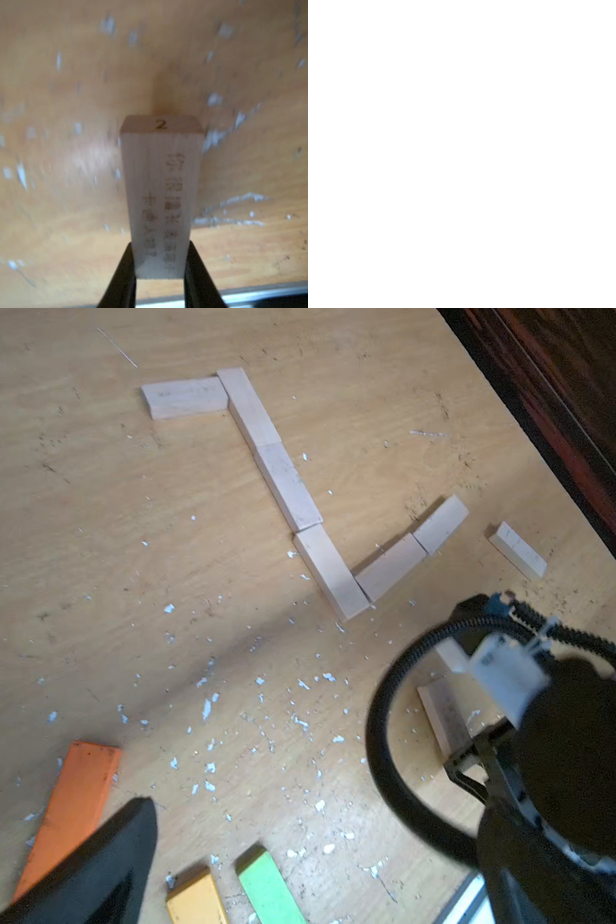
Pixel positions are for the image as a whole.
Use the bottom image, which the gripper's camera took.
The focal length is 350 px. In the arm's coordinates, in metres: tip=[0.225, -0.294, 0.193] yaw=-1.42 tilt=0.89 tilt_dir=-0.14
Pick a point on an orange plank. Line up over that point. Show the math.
Orange plank: pixel (74, 804)
Going straight down, the gripper lands at: (227, 780)
Offset right in the picture: about -0.095 m
Offset up in the picture: about -0.011 m
Picture right, in the arm's axes = (cos(yaw), sin(yaw)) = (cos(-1.42), sin(-1.42)) = (0.150, -0.989)
Picture up, in the arm's axes = (-sin(yaw), cos(yaw)) = (0.989, 0.150)
Move = offset right * picture right + offset up * picture up = -0.095 * (0.150, -0.989) + (-0.011) * (0.989, 0.150) = (-0.025, 0.092) m
Goal = tip + move = (0.225, -0.294) + (-0.025, 0.092) = (0.200, -0.202) m
Length of the move = sqrt((-0.025)^2 + 0.092^2) = 0.095 m
Lined up already (within 0.02 m)? 0.095 >= 0.02, so no
